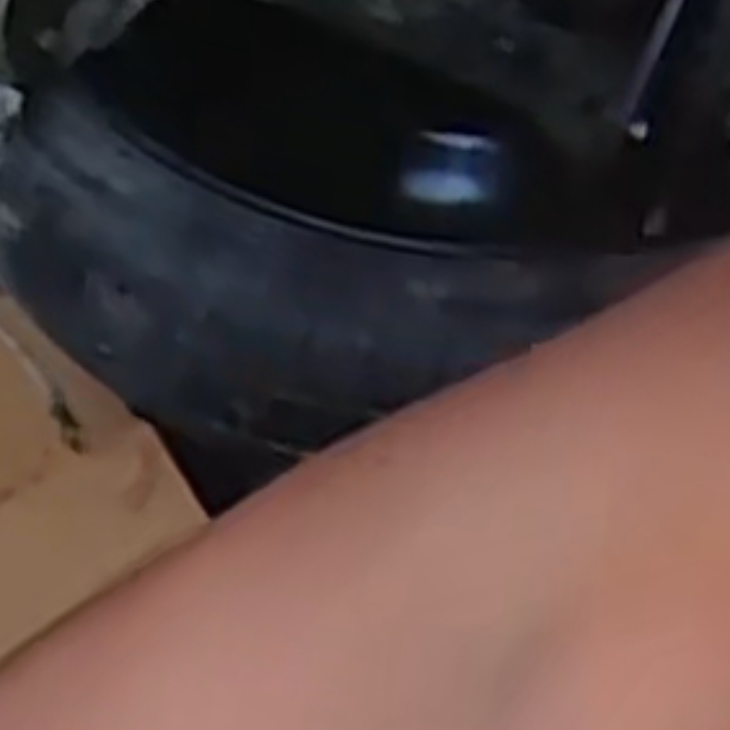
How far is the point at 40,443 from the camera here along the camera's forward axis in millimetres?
909

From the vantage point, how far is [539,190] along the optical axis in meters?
0.952

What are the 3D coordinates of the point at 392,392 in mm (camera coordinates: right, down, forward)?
(12, 12, 820)

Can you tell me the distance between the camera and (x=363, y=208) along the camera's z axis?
1.045 metres

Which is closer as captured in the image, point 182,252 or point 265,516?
point 265,516

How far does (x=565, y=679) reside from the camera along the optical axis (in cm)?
28.9

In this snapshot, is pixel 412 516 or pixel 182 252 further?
pixel 182 252

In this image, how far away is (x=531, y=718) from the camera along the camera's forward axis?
0.293 m

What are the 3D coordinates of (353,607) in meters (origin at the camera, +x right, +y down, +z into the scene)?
(-0.002, 0.039, 0.289)

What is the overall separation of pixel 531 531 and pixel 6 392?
2.239 ft

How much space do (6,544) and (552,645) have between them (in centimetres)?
60.1

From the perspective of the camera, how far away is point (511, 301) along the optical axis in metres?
0.804

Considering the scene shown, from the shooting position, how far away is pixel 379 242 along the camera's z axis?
83.5 centimetres

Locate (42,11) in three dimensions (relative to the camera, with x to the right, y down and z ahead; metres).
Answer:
(-0.158, -0.173, 0.848)

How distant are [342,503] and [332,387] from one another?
535 mm

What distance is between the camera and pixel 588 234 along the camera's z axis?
0.960m

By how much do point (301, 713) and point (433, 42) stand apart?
68.5cm

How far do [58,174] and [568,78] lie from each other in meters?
0.266

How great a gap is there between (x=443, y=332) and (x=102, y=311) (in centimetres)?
17.6

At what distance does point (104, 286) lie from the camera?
2.800 ft
